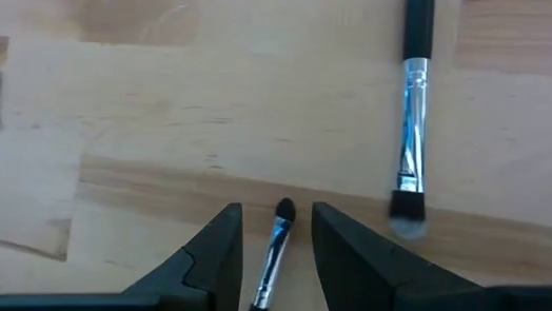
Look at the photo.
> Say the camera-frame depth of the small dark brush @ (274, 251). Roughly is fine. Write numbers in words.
one hundred sixteen millimetres
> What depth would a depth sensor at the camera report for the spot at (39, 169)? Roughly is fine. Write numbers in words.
one hundred thirty-four millimetres
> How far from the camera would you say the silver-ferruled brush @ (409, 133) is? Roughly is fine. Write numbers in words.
one hundred eleven millimetres
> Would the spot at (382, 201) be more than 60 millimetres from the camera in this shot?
yes
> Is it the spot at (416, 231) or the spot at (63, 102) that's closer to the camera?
the spot at (416, 231)
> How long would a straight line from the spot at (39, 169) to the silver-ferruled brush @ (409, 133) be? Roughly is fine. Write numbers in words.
one hundred forty-one millimetres
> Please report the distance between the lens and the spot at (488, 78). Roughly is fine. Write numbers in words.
one hundred twelve millimetres
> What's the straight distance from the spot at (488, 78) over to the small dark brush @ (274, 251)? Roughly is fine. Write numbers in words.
eighty-seven millimetres
